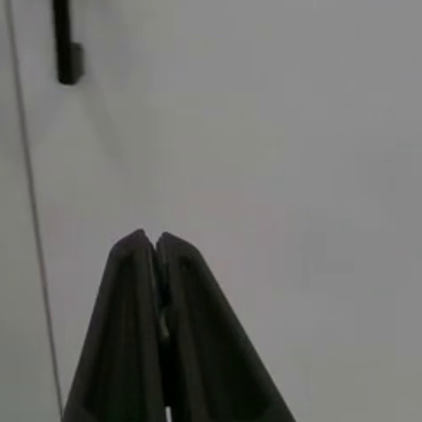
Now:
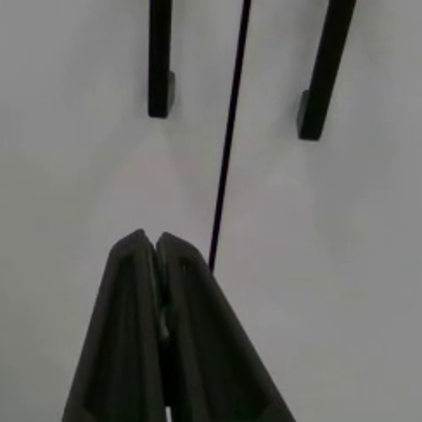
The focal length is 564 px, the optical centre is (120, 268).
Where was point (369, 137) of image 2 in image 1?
[123, 80]
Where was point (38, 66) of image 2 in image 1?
out of view
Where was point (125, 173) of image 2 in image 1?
out of view
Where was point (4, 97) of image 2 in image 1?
out of view
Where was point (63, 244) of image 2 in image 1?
out of view
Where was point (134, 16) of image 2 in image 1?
out of view
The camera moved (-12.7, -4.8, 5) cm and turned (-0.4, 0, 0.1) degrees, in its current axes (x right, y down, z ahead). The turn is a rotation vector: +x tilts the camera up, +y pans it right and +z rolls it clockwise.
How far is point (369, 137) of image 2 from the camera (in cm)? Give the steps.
In image 1: (123, 80)
Lens distortion: small
Corrected for the turn = (123, 80) rotated by (0.4, 0, -0.1) degrees = (123, 76)
Shift in x = 123 − 369 = -246 px
Pixels from centre = 123 − 120 = 3 px
Depth = (focal length × move right − pixels from centre × move ahead) / shift = (564 × (-12.7) − 3 × 5) / (-246) = (-7162.8 − 15) / (-246) = -7177.8 / (-246) = 29.2 cm
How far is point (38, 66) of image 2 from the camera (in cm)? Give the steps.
In image 1: out of view, so can't triangulate
Estimated depth ≈ 30.4 cm
